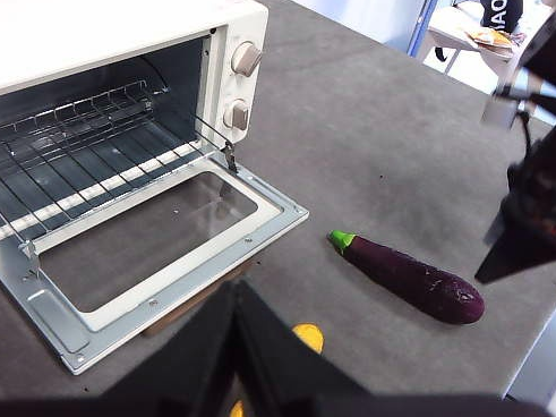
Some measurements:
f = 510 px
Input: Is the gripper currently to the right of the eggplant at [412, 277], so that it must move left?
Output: No.
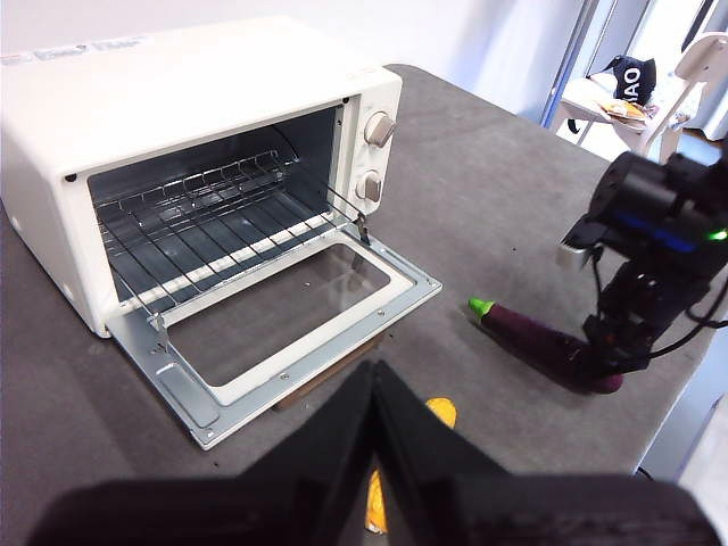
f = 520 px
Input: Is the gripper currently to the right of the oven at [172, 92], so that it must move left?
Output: Yes.
